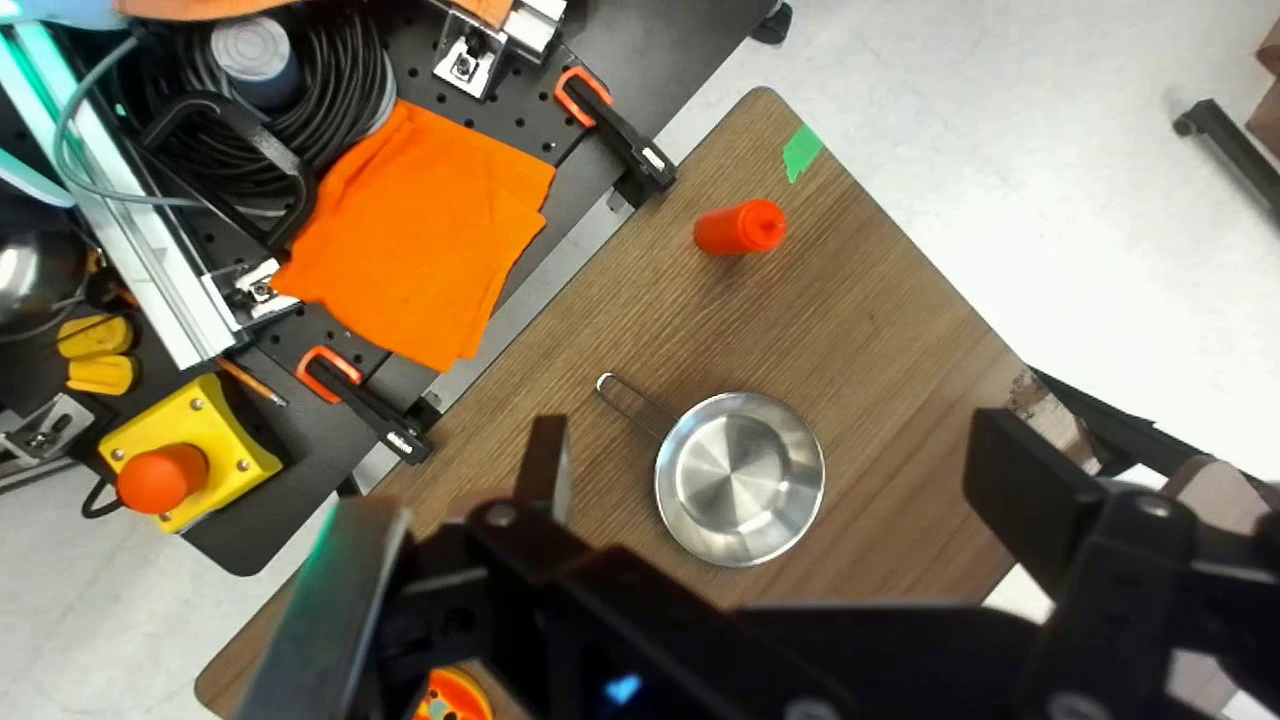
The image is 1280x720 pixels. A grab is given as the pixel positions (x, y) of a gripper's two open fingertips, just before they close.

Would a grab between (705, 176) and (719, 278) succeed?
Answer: No

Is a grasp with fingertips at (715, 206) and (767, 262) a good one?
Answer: Yes

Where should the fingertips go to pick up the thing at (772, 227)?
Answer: [[744, 170], [745, 286]]

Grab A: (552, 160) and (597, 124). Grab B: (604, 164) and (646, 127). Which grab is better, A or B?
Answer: B

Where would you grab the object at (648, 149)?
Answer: [[592, 152], [638, 115]]

